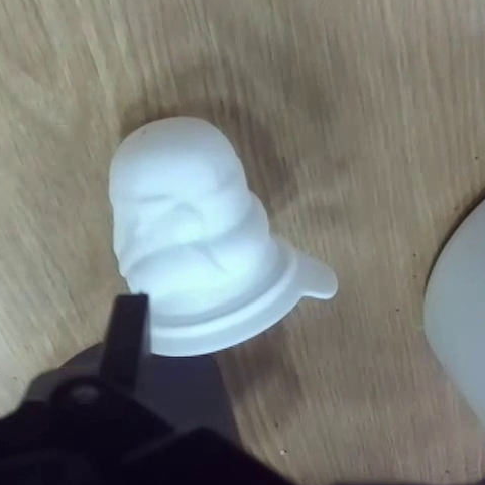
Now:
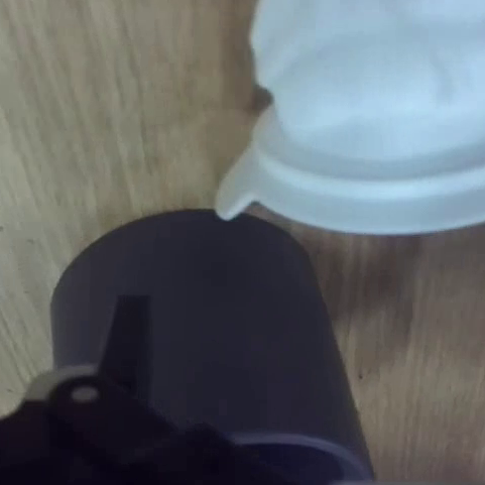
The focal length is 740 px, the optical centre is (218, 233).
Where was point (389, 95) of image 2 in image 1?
[183, 280]
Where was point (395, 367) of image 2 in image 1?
[300, 413]
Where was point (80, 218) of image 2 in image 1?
[44, 357]
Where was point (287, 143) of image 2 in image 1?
hidden
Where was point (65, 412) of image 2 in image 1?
on the gripper
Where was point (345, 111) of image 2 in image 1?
[163, 291]
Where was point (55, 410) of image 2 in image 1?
on the gripper
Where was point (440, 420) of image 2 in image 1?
[352, 446]
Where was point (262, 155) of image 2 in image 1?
hidden
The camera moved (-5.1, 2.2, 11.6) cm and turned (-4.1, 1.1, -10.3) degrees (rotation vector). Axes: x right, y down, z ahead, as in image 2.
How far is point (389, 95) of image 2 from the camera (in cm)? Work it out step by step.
In image 1: (183, 280)
Lens distortion: small
With the camera's turn undone = (183, 280) rotated by (4.1, -1.1, 10.3) degrees = (166, 219)
Parallax in x = 166 - 389 = -223 px
Pixels from centre = 166 - 218 = -52 px
Depth = (focal length * move right - pixels from centre * move ahead) / parallax = (740 * (-5.1) - (-52) * 11.6) / (-223) = (-3774 - (-603.2)) / (-223) = -3170.8 / (-223) = 14.2 cm
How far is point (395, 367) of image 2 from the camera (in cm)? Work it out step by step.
In image 1: (300, 413)
Lens distortion: small
With the camera's turn undone = (300, 413) rotated by (4.1, -1.1, 10.3) degrees = (256, 368)
Parallax in x = 256 - 395 = -139 px
Pixels from centre = 256 - 218 = 38 px
Depth = (focal length * move right - pixels from centre * move ahead) / parallax = (740 * (-5.1) - 38 * 11.6) / (-139) = (-3774 - 440.8) / (-139) = -4214.8 / (-139) = 30.3 cm
